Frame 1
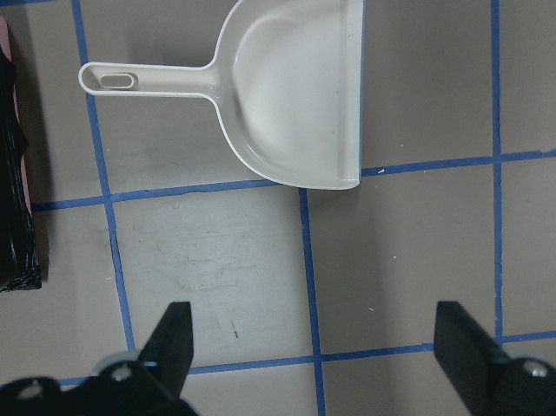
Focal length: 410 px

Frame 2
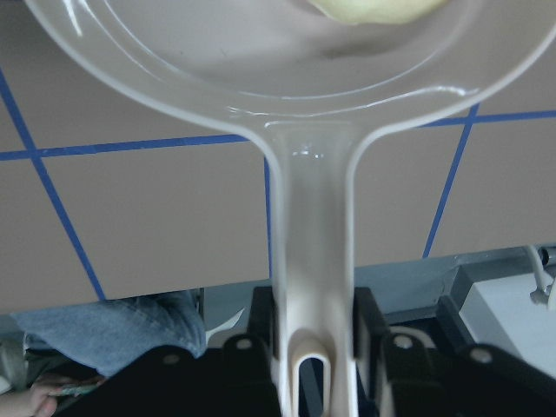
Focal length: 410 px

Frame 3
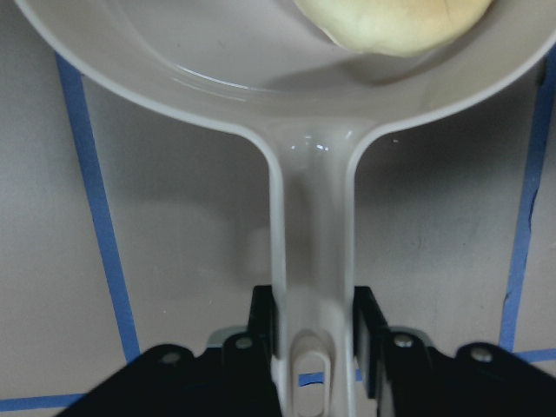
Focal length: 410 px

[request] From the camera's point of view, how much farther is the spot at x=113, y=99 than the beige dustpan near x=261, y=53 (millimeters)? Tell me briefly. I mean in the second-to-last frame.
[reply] Just about 189 mm.
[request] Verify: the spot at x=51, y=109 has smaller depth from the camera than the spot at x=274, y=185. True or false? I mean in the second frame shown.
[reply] false
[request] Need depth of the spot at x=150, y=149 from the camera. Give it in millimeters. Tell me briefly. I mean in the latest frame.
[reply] Somewhere near 206 mm.
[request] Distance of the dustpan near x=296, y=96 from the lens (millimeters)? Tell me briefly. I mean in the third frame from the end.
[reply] 477 mm.
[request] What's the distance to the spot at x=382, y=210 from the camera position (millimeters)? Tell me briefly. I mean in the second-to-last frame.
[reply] Around 544 mm.
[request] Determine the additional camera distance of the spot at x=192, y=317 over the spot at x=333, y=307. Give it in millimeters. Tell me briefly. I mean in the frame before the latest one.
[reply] About 663 mm.
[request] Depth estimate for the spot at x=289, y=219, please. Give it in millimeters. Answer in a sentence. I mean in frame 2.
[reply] It's about 149 mm away.
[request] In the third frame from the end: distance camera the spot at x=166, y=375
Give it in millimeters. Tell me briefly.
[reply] Approximately 111 mm.
